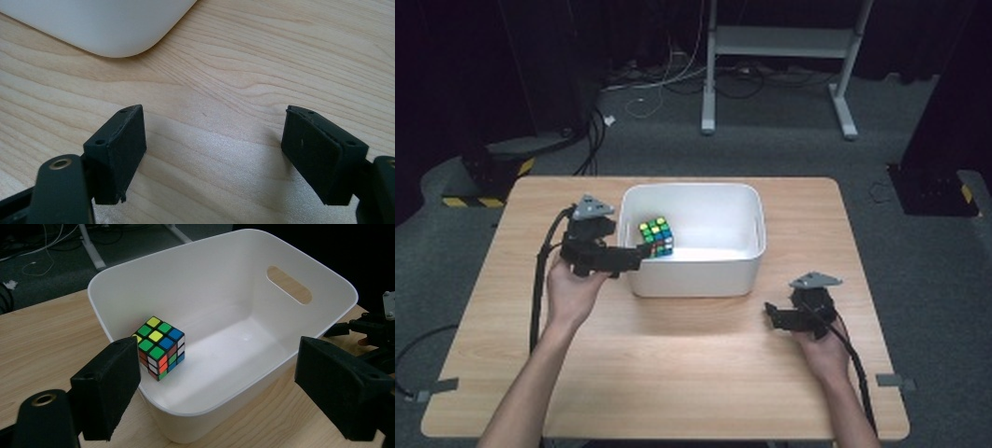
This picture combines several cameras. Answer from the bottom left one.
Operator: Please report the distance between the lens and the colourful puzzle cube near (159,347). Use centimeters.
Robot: 26.0
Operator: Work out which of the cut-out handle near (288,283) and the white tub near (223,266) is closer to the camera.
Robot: white tub
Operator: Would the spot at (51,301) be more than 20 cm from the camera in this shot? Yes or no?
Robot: Yes.
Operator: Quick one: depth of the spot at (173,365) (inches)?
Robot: 11.7
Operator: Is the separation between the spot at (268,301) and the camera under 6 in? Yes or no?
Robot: No.
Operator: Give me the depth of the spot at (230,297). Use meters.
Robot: 0.378
